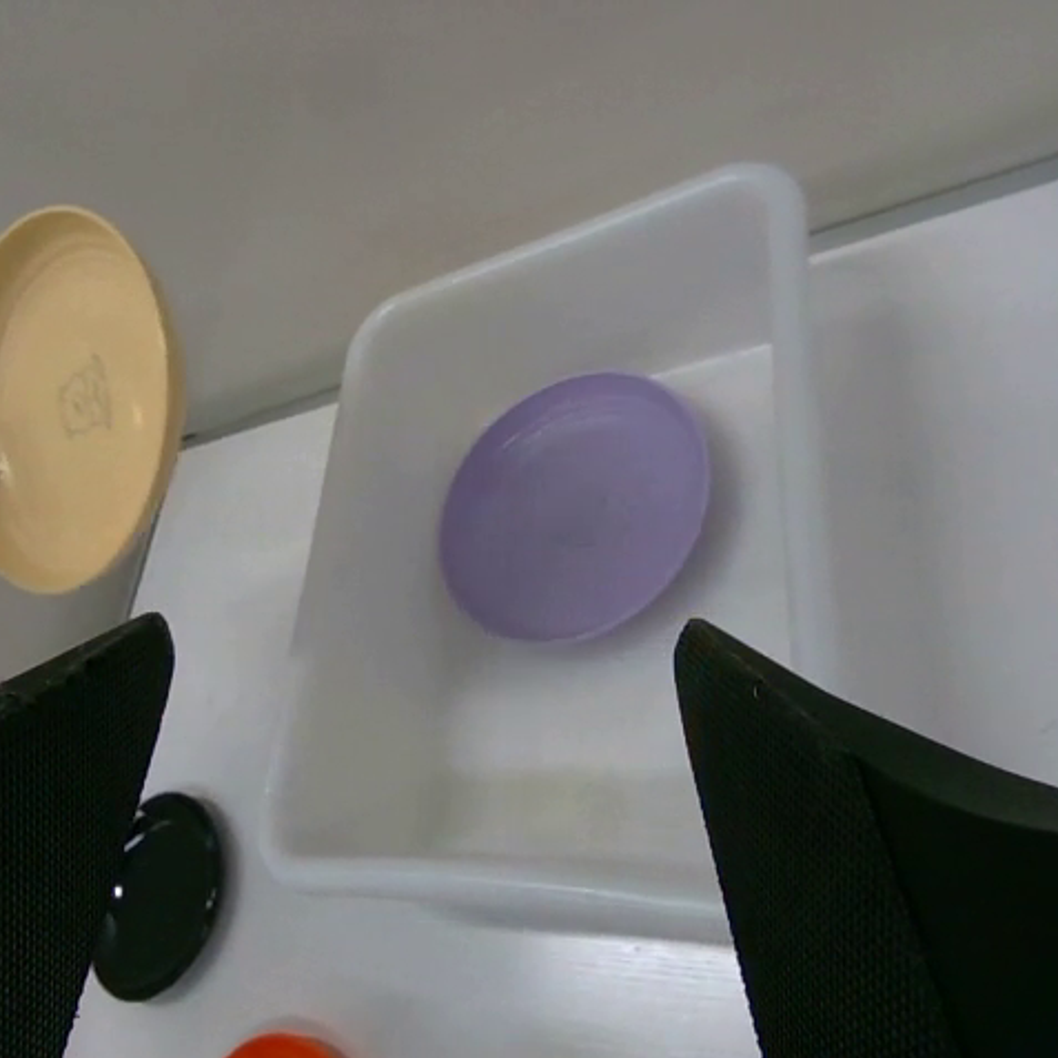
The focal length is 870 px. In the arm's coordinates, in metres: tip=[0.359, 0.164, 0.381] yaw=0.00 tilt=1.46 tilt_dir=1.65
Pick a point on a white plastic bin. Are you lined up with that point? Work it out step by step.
White plastic bin: at (466, 770)
Where the gripper would land, going straight down: (904, 911)
Error right in the picture ≈ -0.238 m
Error up in the picture ≈ 0.103 m
Picture right, in the arm's axes = (cos(yaw), sin(yaw)) = (cos(0.00), sin(0.00)) = (1.000, 0.000)
Picture up, in the arm's axes = (-sin(yaw), cos(yaw)) = (0.000, 1.000)
Move = error right · picture right + error up · picture up = -0.238 · (1.000, 0.000) + 0.103 · (0.000, 1.000) = (-0.238, 0.103) m
New position = tip + move = (0.359, 0.164) + (-0.238, 0.103) = (0.121, 0.267) m
Length of the move = √((-0.238)² + 0.103²) = 0.259 m
Lined up (within 0.02 m)? 0.259 ≥ 0.02, so no
